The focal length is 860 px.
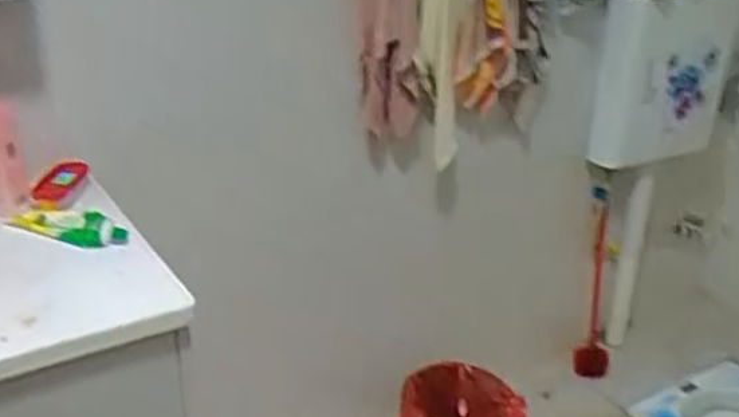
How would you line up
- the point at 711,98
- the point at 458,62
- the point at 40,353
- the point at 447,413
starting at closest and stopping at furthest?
1. the point at 40,353
2. the point at 458,62
3. the point at 447,413
4. the point at 711,98

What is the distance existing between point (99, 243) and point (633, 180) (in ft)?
4.077

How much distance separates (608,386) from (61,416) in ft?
5.018

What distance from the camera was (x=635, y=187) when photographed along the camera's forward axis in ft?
6.555

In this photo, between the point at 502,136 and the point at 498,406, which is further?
the point at 502,136

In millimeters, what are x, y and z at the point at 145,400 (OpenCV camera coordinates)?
(-275, 236, 1055)

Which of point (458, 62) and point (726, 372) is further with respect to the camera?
point (726, 372)

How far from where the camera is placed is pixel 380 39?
163.7 centimetres

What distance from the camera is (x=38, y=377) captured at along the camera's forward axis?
3.477ft

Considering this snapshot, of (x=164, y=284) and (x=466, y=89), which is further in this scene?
(x=466, y=89)

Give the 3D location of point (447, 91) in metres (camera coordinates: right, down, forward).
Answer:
(0.154, -0.231, 1.705)

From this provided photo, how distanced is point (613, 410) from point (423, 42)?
1088 millimetres

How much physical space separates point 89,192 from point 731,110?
1480mm

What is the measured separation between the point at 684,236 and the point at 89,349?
182.3 centimetres

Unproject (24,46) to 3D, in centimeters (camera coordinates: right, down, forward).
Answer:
(-61.2, -28.8, 153.6)

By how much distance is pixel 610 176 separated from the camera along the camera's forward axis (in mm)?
2025

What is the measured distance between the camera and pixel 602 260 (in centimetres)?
230.8

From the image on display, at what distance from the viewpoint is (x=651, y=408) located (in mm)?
2075

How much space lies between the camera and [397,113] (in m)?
1.752

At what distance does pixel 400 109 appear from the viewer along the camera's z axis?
1.747 m

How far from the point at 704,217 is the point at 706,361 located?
39.5 cm

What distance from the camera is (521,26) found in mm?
1939

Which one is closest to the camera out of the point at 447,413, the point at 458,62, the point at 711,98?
the point at 458,62
